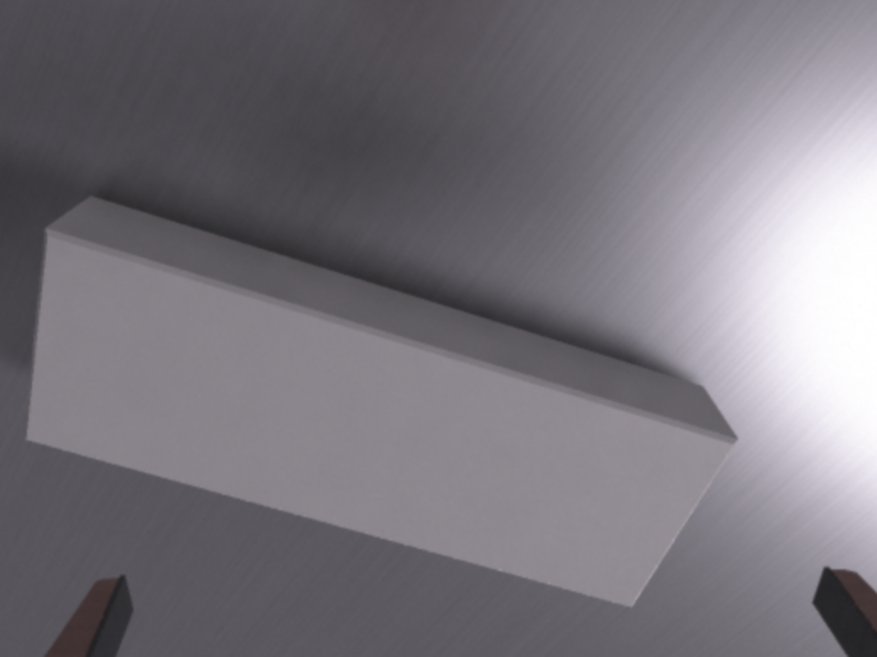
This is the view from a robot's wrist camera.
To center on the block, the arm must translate left.
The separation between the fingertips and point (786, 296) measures 106 millimeters.
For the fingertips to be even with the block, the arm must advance 55 millimeters.
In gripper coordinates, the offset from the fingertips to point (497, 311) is 13 millimeters right, 6 millimeters up and 78 millimeters forward.
